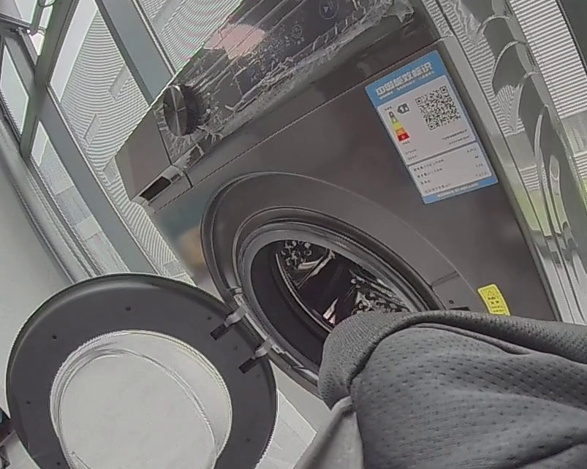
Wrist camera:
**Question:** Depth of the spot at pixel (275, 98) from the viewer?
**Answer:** 33.6 centimetres

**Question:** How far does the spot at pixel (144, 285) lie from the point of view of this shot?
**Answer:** 58.9 centimetres

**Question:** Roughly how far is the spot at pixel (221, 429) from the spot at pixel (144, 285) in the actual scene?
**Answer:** 27.2 centimetres

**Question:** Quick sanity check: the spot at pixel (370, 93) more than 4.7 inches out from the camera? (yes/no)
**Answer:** yes

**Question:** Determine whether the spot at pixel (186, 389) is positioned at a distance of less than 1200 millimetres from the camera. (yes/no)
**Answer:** yes

